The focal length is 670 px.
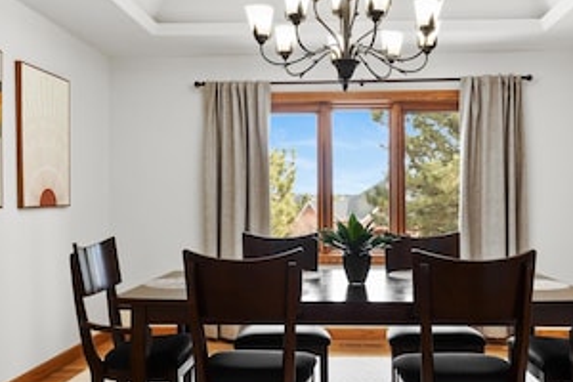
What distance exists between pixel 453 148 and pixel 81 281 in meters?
3.42

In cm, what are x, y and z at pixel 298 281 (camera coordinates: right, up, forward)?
(5, -32, 235)

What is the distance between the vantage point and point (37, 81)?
4.11 m

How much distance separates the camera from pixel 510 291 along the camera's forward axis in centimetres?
226

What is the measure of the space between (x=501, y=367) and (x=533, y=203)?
9.58 ft

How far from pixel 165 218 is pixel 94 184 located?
1.99 feet

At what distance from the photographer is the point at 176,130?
535 centimetres

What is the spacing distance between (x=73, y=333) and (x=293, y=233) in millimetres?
1855

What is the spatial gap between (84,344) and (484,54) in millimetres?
3694

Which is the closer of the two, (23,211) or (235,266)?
(235,266)

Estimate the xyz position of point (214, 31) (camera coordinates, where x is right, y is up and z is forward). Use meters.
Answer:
(-0.50, 1.11, 4.73)

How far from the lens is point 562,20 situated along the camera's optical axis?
4.23 metres

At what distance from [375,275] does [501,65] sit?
2.55m

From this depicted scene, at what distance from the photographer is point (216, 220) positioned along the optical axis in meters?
5.20

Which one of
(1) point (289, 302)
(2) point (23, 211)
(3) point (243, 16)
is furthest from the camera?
(3) point (243, 16)

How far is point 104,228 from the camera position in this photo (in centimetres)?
529

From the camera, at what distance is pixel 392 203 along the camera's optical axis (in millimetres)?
5392

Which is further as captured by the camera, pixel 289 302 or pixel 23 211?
pixel 23 211

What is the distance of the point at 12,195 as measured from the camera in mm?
3846

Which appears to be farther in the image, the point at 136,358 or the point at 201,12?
the point at 201,12

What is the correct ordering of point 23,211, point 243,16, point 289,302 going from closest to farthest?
point 289,302 < point 23,211 < point 243,16

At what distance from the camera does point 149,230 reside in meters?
5.37

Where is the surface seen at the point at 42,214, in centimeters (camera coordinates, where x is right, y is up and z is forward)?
(-151, -15, 423)
